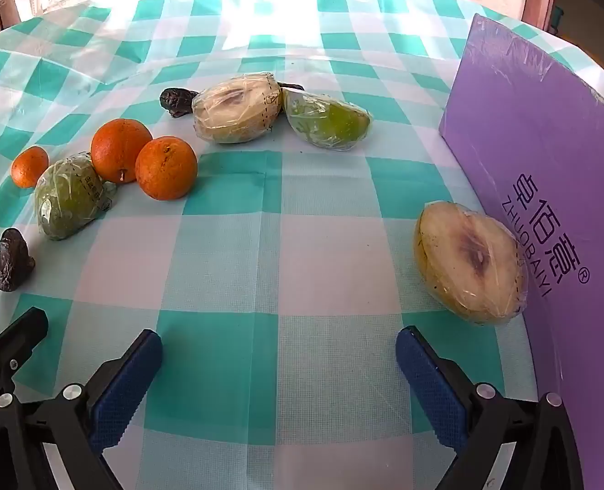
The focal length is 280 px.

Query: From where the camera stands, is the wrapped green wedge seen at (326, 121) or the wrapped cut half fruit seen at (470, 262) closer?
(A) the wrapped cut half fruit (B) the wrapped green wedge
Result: (A)
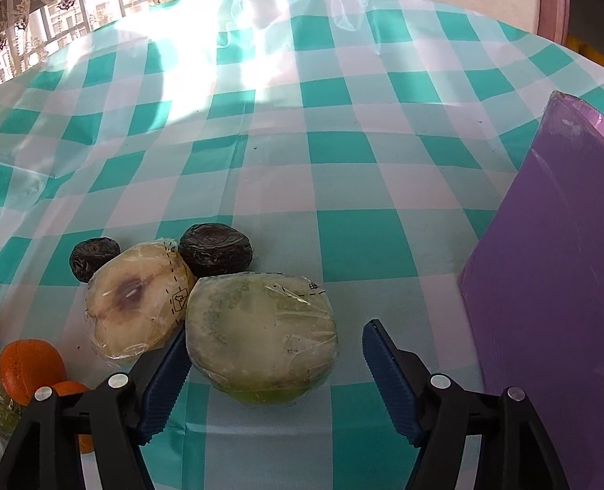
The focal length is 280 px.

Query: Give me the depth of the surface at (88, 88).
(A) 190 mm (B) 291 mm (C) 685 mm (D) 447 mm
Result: (B)
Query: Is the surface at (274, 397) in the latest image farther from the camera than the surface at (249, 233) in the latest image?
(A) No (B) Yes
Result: (A)
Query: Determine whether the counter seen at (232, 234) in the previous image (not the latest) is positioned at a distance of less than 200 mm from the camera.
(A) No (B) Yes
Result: (B)
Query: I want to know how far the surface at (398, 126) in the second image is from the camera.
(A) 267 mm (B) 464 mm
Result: (A)
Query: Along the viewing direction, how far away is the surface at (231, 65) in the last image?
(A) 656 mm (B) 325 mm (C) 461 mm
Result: (B)
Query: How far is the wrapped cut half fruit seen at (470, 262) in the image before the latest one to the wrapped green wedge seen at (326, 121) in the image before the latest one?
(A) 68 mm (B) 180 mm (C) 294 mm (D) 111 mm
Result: (D)
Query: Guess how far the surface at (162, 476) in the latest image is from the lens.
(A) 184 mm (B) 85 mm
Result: (B)
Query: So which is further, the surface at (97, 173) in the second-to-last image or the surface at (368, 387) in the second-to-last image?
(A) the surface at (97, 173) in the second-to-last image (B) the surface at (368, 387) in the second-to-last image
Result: (A)
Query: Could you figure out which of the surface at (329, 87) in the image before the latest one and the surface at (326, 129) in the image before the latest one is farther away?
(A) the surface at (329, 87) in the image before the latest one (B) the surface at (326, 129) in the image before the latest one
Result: (A)
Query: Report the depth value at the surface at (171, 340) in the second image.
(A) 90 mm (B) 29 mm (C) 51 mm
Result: (A)
